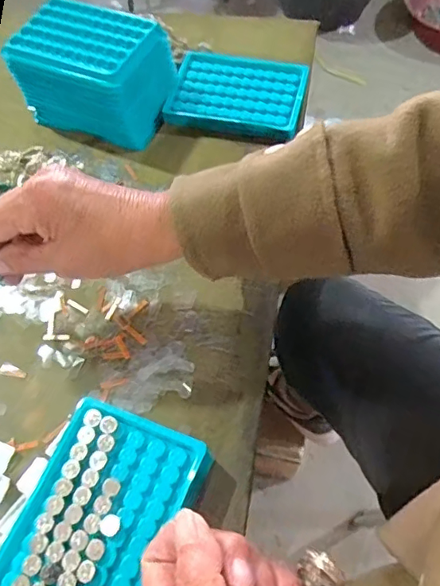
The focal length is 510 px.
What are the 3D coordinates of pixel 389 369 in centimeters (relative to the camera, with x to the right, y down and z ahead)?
(15.1, 6.8, 45.6)

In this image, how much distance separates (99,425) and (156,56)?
34.9cm

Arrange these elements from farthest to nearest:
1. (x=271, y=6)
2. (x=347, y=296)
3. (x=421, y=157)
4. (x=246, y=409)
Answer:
1. (x=271, y=6)
2. (x=347, y=296)
3. (x=246, y=409)
4. (x=421, y=157)

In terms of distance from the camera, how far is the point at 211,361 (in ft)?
1.291

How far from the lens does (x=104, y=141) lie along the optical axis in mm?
513

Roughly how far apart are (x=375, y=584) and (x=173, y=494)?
18.9cm

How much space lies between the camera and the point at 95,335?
0.411 metres

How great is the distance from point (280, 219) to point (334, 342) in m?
0.198

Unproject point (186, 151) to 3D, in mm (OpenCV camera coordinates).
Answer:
(-33, -139, 505)

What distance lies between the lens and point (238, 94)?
1.710 ft

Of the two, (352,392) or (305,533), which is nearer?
(352,392)

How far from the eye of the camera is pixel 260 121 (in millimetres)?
501

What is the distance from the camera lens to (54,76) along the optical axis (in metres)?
0.470

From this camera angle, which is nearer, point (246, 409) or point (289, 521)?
point (246, 409)

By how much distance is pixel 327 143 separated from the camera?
1.008 ft

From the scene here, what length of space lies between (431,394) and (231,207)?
264 millimetres

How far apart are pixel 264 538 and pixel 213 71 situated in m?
0.858

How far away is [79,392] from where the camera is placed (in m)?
0.388

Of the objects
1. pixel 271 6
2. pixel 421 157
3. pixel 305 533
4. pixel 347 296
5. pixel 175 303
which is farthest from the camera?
pixel 271 6

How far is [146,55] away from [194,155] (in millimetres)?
99

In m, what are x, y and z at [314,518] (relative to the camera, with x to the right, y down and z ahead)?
(0.190, 0.454, 1.021)

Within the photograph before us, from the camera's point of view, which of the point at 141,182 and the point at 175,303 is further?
the point at 141,182

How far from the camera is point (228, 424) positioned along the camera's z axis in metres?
0.369
